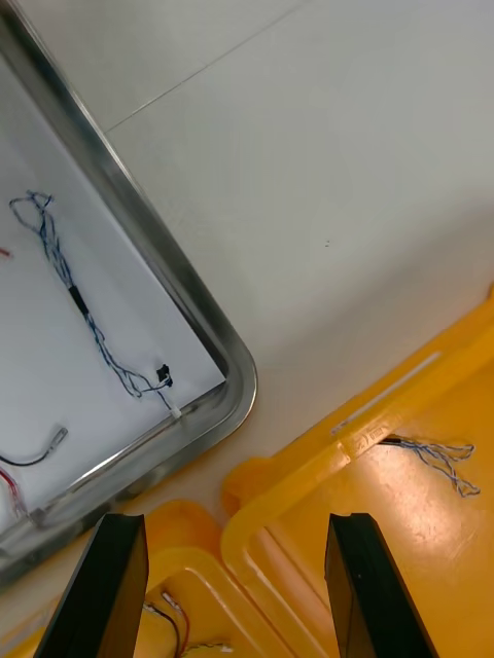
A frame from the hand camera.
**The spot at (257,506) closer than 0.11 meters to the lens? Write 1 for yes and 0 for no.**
0

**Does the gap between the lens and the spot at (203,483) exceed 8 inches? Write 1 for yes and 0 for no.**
1

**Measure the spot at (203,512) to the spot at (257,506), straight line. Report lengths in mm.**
76 millimeters

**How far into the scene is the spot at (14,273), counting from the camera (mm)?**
253 millimeters

